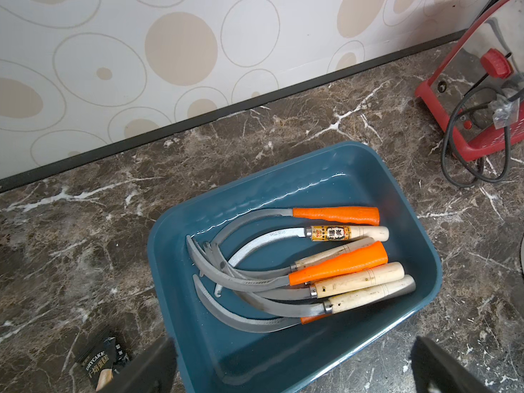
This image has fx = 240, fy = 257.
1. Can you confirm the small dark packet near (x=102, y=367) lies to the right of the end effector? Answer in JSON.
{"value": false}
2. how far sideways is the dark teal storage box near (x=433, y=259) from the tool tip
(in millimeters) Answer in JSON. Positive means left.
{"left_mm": -195}
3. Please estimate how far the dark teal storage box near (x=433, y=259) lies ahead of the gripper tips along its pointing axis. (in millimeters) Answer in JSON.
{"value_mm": 209}
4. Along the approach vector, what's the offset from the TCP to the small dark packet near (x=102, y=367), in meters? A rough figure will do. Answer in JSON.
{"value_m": 0.12}
